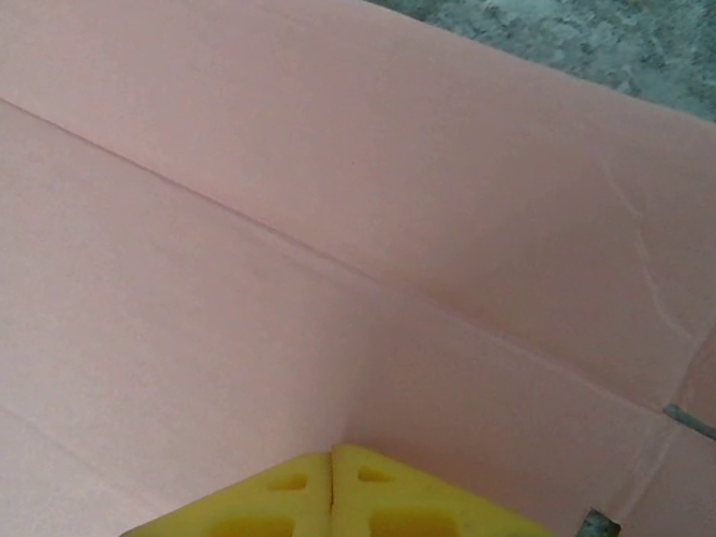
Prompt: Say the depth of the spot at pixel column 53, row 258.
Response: 4.3 inches from the camera.

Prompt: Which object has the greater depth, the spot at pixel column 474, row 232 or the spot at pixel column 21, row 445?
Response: The spot at pixel column 21, row 445 is further away.

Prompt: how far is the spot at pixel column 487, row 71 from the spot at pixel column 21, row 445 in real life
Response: Somewhere around 4.5 inches.

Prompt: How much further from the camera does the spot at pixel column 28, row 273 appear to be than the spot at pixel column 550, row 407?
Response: The spot at pixel column 28, row 273 is farther by 0.8 inches.

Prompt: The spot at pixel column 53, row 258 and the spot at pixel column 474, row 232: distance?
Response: Estimated: 3.2 inches.

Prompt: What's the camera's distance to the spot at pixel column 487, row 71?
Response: 3.5 inches from the camera.

